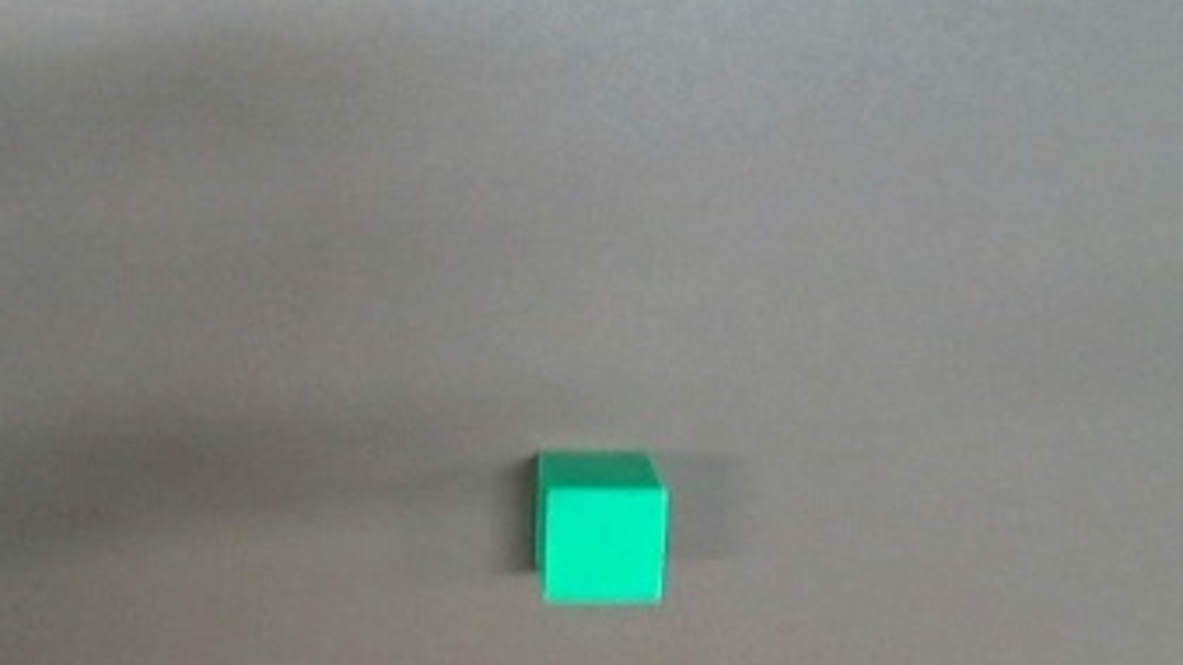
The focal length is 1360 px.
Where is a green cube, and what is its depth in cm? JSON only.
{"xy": [600, 502], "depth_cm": 39.7}
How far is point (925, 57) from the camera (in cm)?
38.5
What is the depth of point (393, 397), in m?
0.42
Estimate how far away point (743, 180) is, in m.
0.40
